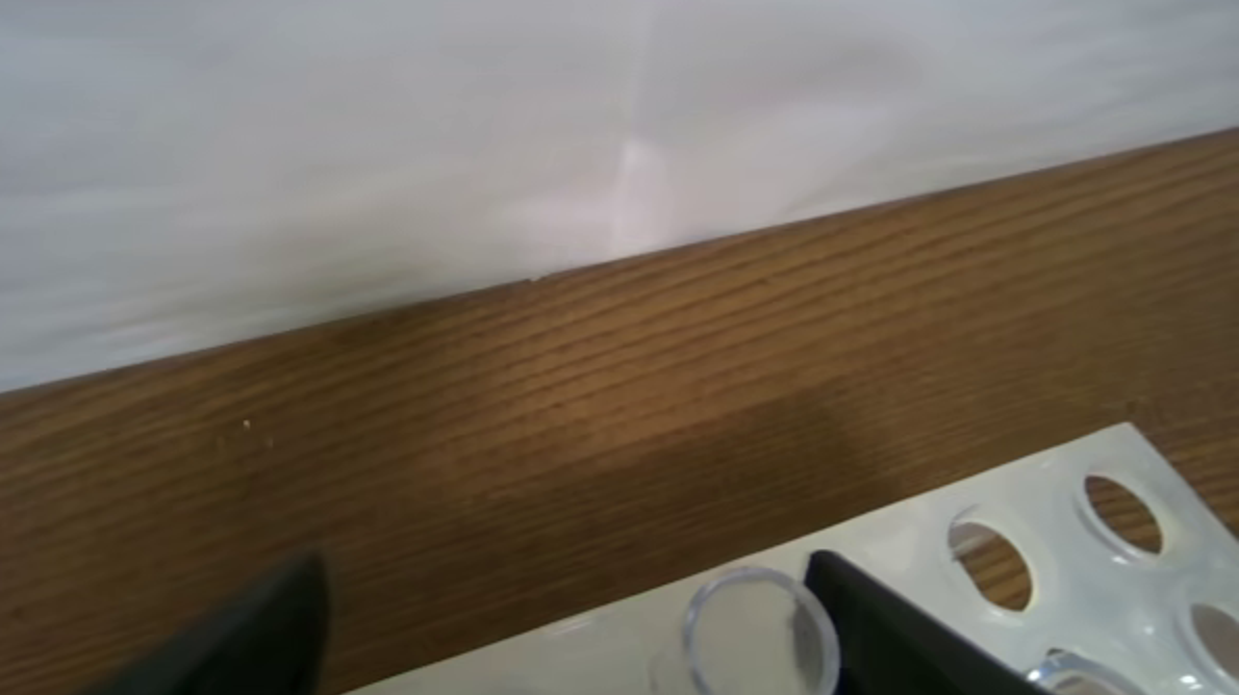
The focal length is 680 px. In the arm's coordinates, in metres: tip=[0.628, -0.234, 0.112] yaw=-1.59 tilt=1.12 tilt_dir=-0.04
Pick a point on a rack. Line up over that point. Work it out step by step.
Rack: pixel (1073, 519)
Spot straight below the gripper: (558, 628)
Gap right in the image: about 0.094 m
Gap up in the image: about 0.024 m
Image right, in the arm's axes = (cos(yaw), sin(yaw)) = (cos(-1.59), sin(-1.59)) = (-0.019, -1.000)
Image up, in the arm's axes = (-sin(yaw), cos(yaw)) = (1.000, -0.019)
Move = gap right * image right + gap up * image up = 0.094 * (-0.019, -1.000) + 0.024 * (1.000, -0.019) = (0.022, -0.094) m
Target = tip + move = (0.628, -0.234) + (0.022, -0.094) = (0.650, -0.328) m
Length of the move = sqrt(0.022^2 + (-0.094)^2) = 0.097 m
Already lined up (within 0.02 m)? 0.097 >= 0.02, so no
